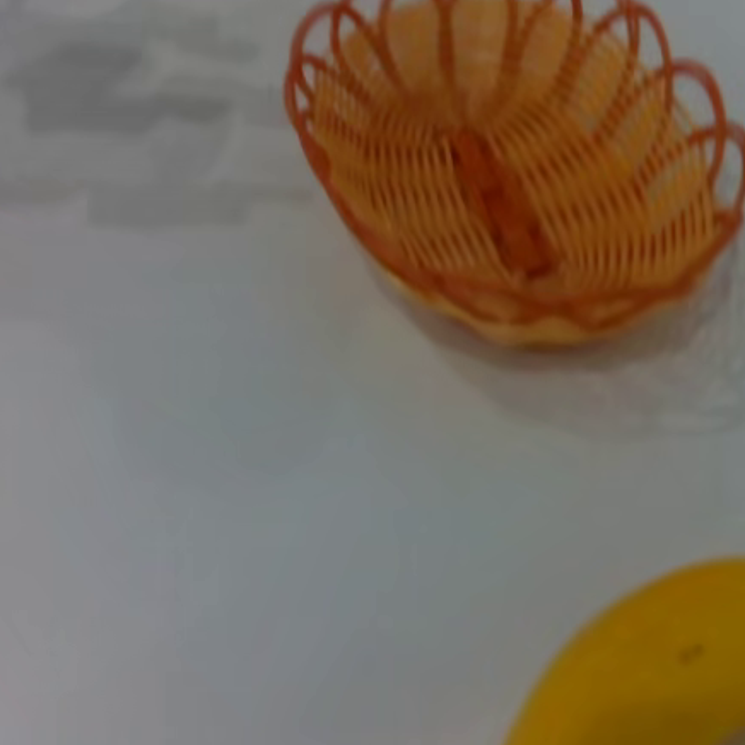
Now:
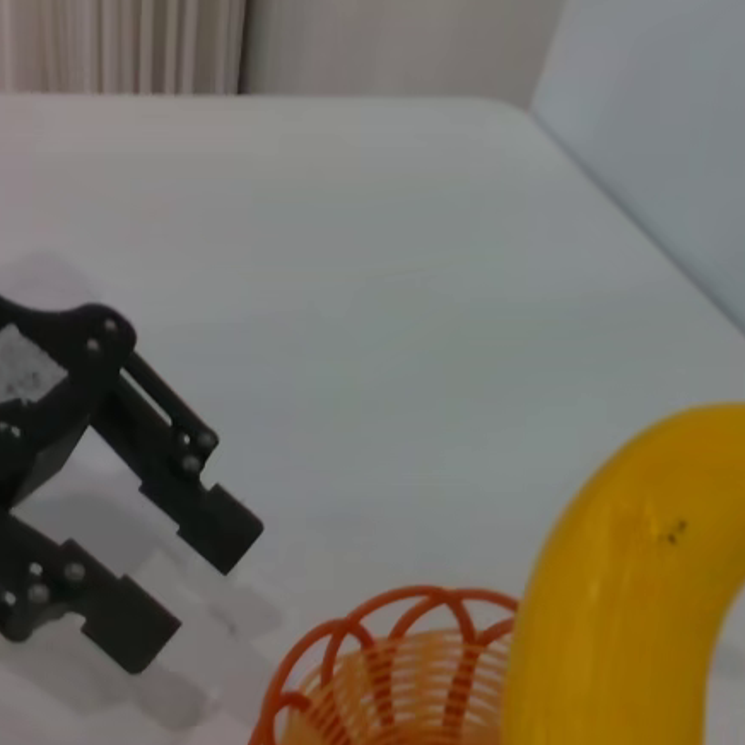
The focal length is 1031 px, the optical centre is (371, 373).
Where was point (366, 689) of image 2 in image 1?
[372, 58]
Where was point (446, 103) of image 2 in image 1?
out of view
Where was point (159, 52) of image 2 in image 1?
out of view
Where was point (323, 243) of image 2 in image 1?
out of view
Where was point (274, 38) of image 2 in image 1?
out of view
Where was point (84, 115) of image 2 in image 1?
out of view
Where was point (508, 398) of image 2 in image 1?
out of view
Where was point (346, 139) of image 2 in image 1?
out of view
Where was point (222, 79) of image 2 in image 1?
out of view
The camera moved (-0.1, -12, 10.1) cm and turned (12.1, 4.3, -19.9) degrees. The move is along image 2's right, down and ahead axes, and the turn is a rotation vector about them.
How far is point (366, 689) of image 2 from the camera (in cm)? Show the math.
Match in image 1: (372, 58)
Lens distortion: small
With the camera's turn undone = (372, 58) rotated by (-12.1, -4.3, 19.9) degrees = (364, 286)
Disparity in y = 286 - 689 = -403 px
Pixels from centre = 286 - 373 = -87 px
Depth = (focal length * move down - pixels from centre * move ahead) / disparity = (1031 * (-12) - (-87) * 10.1) / (-403) = (-12372 - (-878.7)) / (-403) = -11493.3 / (-403) = 28.5 cm
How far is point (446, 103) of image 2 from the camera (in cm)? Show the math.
Match in image 1: out of view, so can't triangulate
Depth: about 65.7 cm
